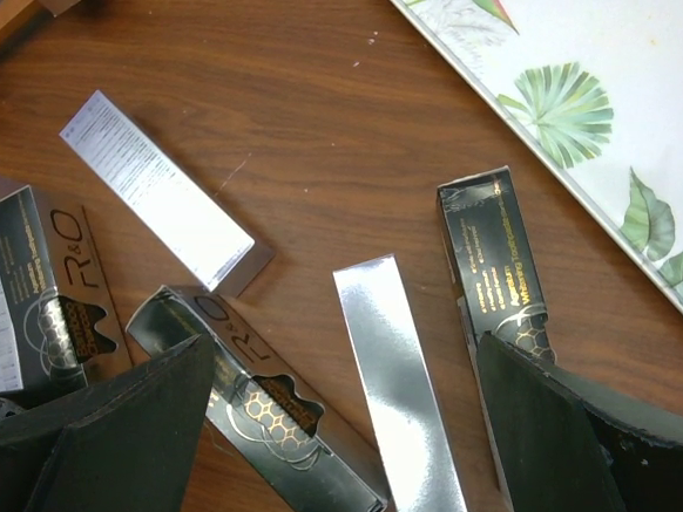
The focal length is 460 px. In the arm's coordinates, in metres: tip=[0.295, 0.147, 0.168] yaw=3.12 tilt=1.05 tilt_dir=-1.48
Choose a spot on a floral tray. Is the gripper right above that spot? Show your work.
Floral tray: pixel (603, 82)
Where the gripper would land: (386, 351)
Gap right in the picture ≈ 0.135 m
Gap up in the picture ≈ 0.167 m
Picture right, in the arm's axes = (cos(yaw), sin(yaw)) = (cos(3.12), sin(3.12)) = (-1.000, 0.022)
Picture up, in the arm's axes = (-sin(yaw), cos(yaw)) = (-0.022, -1.000)
Move = gap right × picture right + gap up × picture up = 0.135 × (-1.000, 0.022) + 0.167 × (-0.022, -1.000) = (-0.139, -0.164) m
New position = tip + move = (0.295, 0.147) + (-0.139, -0.164) = (0.156, -0.017) m
Length of the move = √((-0.139)² + (-0.164)²) = 0.215 m
Lined up (within 0.02 m)? 0.215 ≥ 0.02, so no
